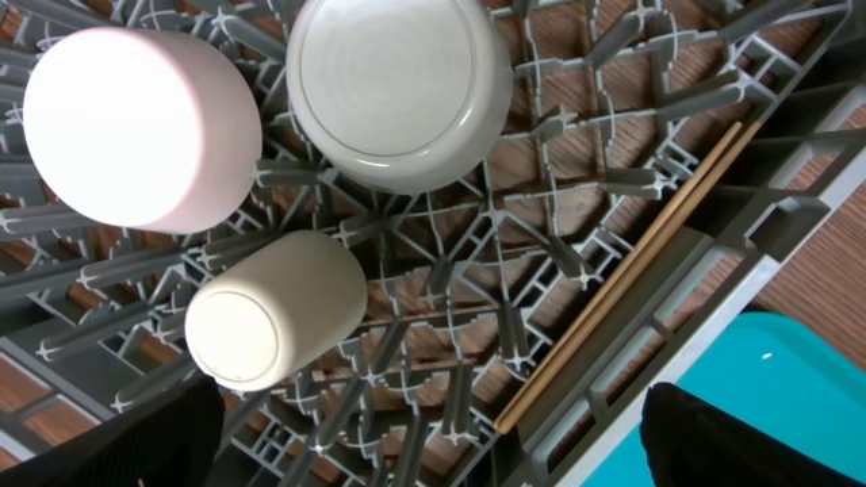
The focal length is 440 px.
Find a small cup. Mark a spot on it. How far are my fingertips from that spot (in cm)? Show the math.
Where the fingertips would meet: pixel (429, 400), depth ~ 9.5 cm
Small cup: pixel (280, 306), depth ~ 20.2 cm
Ahead = object depth - fingertip depth = 20.2 - 9.5 = 10.7 cm
Right of the fingertips ~ -7.0 cm
Down from the fingertips ~ -0.5 cm
Distance = sqrt(ahead**2 + right**2 + down**2) = sqrt(10.7**2 + (-7.0)**2 + (-0.5)**2) = 12.8 cm
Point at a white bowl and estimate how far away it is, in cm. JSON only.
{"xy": [398, 61], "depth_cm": 19.8}
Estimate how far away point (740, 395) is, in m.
0.298
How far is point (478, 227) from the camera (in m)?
0.289
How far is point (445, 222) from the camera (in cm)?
29.3
